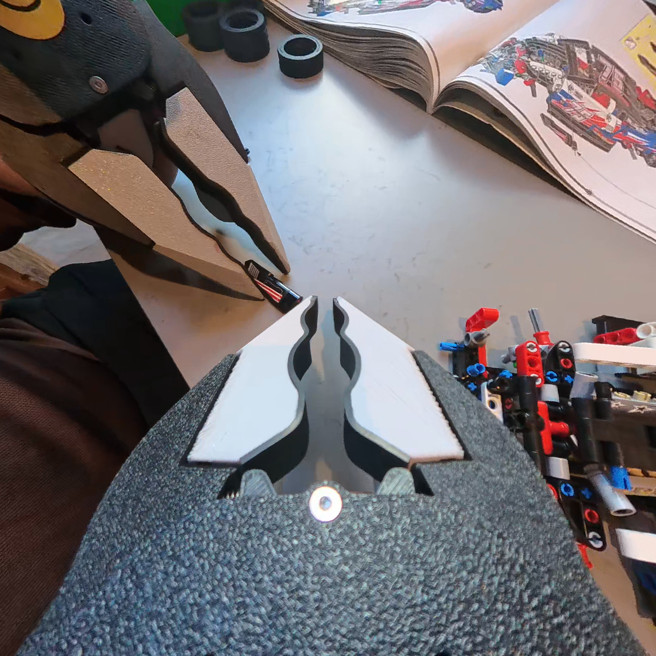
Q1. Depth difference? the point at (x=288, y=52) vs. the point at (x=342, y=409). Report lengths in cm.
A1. 11.3 cm.

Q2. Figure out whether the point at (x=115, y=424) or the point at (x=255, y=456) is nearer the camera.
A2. The point at (x=255, y=456).

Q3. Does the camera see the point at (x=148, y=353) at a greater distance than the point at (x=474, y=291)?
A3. Yes.

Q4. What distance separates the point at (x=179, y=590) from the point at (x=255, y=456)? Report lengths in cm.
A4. 2.5 cm.

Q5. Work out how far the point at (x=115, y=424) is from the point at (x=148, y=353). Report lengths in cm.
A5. 7.7 cm.

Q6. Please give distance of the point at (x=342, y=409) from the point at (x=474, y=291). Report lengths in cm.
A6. 11.5 cm.

